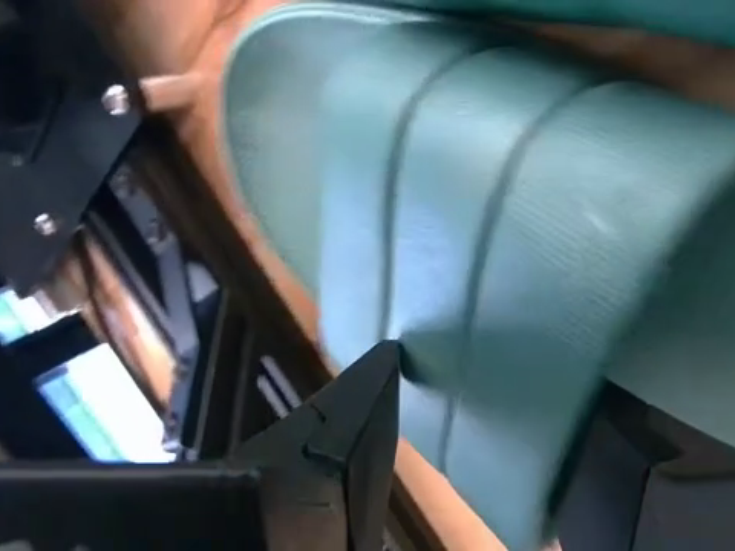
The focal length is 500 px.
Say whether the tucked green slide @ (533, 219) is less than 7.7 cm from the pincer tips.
Yes.

